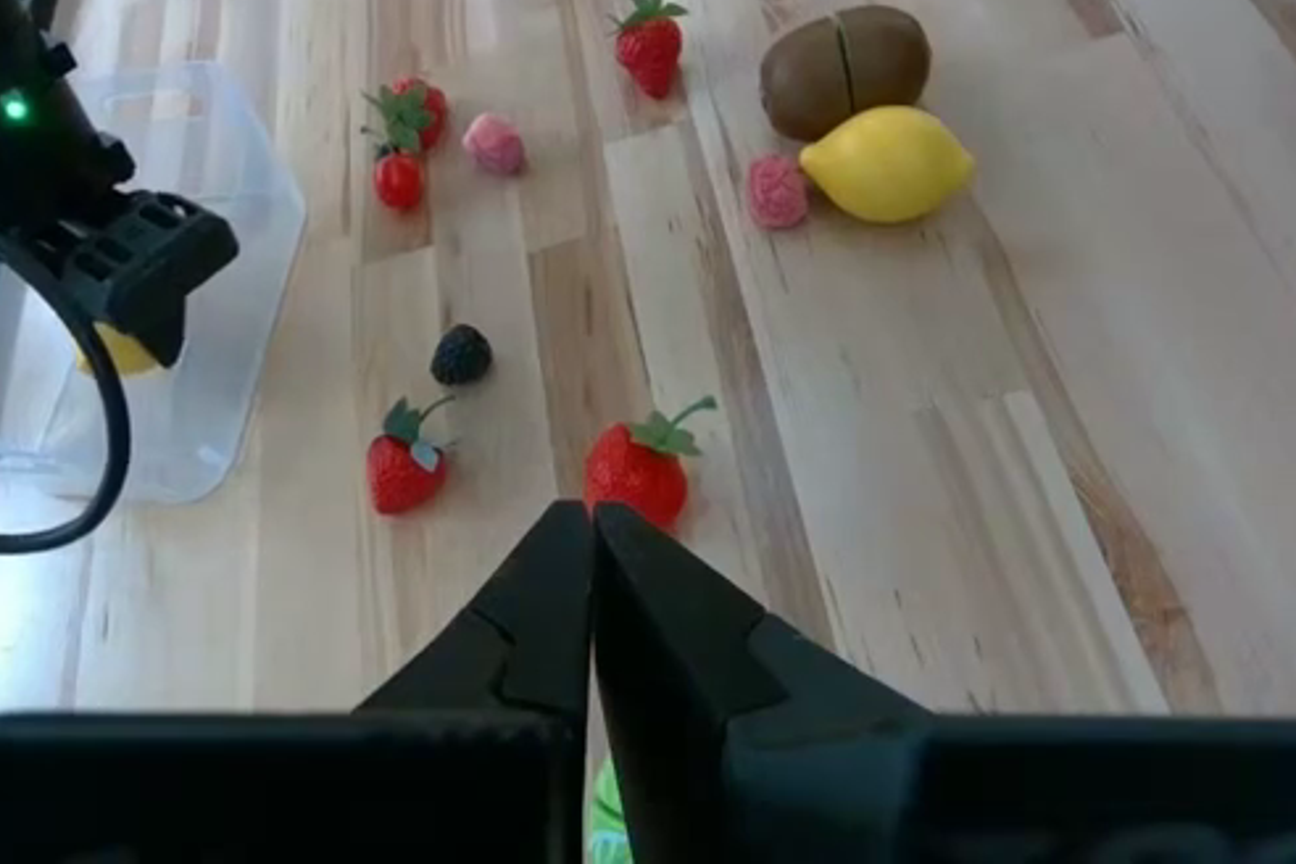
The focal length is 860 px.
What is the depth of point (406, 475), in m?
0.334
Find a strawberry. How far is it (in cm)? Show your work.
Location: (404, 459)
Endpoints: (405, 510), (408, 407)
Apparent span = sqrt((408 - 405)^2 + (510 - 407)^2) = 103 px
Physical span ≈ 4.2 cm
Depth = focal length * physical span / apparent span = 860 * 4.2 / 103 = 35.1 cm
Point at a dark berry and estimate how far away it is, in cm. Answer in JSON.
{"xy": [462, 359], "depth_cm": 35.0}
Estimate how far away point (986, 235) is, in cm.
32.0
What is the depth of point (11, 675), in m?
0.366
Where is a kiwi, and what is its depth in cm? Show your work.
Location: (844, 64)
Endpoints: (824, 17), (859, 108)
Apparent span = sqrt((859 - 824)^2 + (108 - 17)^2) = 97 px
Physical span ≈ 3.8 cm
Depth = focal length * physical span / apparent span = 860 * 3.8 / 97 = 33.7 cm
